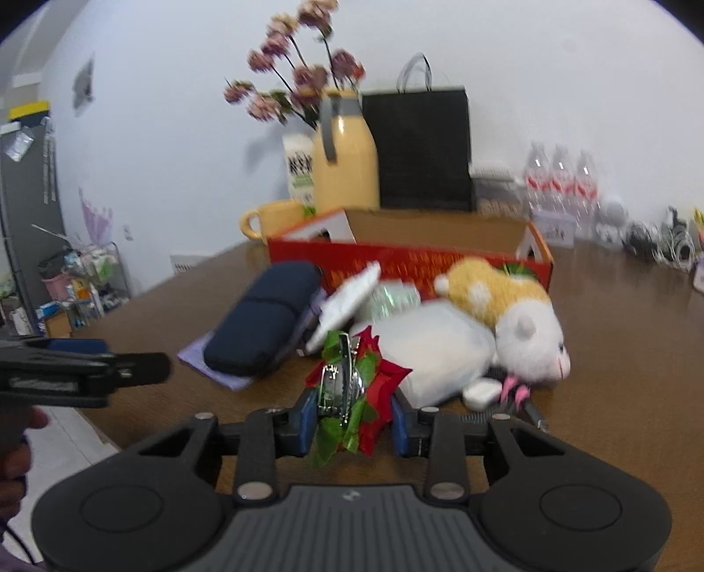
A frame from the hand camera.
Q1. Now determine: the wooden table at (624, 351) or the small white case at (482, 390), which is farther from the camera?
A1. the wooden table

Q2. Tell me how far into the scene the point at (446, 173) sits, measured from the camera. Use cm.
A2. 64.7 cm

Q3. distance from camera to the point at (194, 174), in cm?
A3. 106.5 cm

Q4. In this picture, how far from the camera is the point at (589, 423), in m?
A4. 0.184 m

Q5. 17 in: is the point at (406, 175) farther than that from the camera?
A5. yes

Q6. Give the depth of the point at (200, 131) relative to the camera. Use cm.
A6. 97.1 cm

